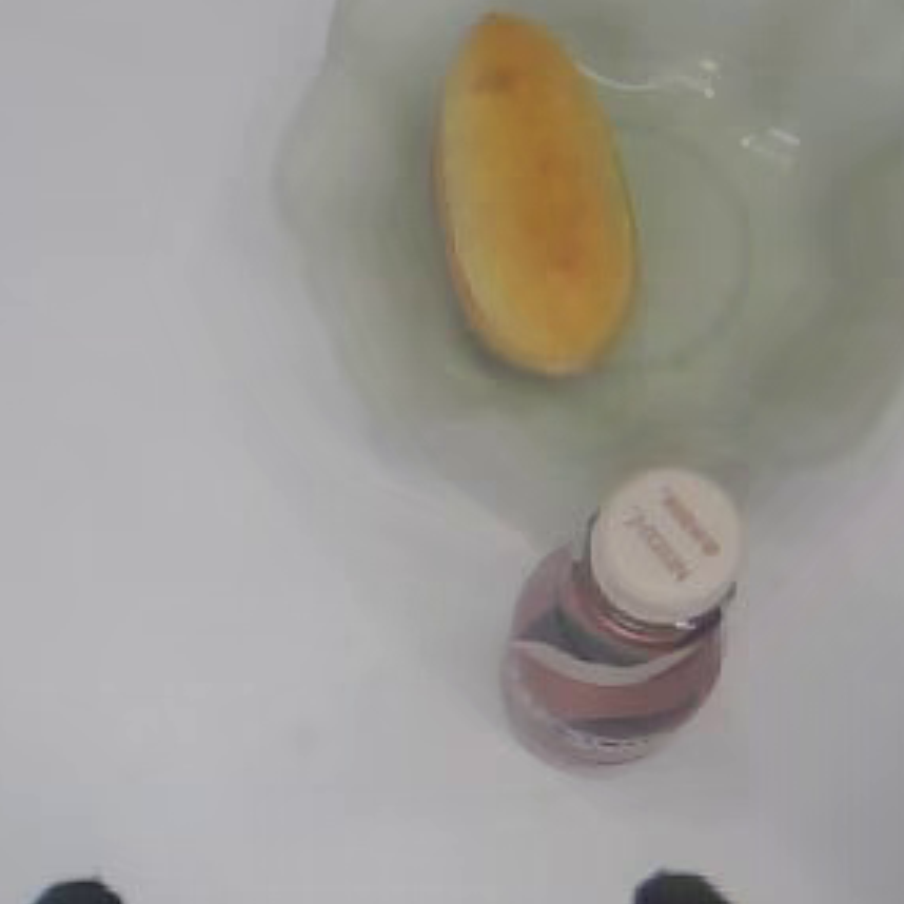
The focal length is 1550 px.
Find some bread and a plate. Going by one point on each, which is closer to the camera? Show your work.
Bread: pixel (529, 188), depth ≈ 46.7 cm
Plate: pixel (791, 96), depth ≈ 52.5 cm
Depths: 46.7 < 52.5
Answer: bread
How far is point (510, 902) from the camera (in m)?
0.475
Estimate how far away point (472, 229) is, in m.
0.472
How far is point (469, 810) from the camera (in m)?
0.483
